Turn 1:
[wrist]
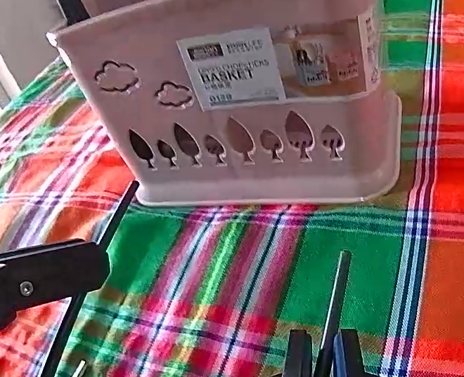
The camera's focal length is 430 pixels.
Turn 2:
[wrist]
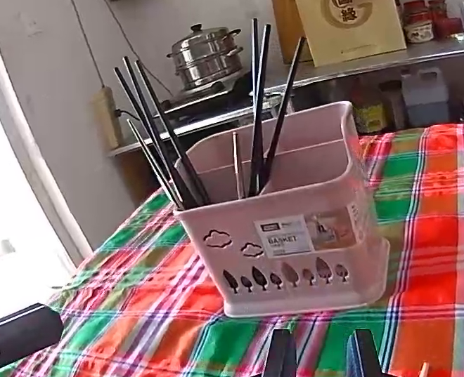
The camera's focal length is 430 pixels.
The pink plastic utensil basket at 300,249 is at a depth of 31.9 cm.
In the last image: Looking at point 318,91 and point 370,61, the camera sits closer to point 370,61.
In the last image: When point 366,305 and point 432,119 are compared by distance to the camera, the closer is point 366,305.
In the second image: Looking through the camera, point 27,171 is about 143.0 cm away.
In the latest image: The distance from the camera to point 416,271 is 32.6 cm.
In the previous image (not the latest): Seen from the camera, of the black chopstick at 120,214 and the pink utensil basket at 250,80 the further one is the black chopstick.
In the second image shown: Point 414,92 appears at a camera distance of 140.7 cm.
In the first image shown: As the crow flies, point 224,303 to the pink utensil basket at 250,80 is 9.0 cm.
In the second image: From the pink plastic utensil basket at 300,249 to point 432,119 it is 130.5 cm.
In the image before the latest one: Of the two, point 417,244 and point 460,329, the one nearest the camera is point 460,329.
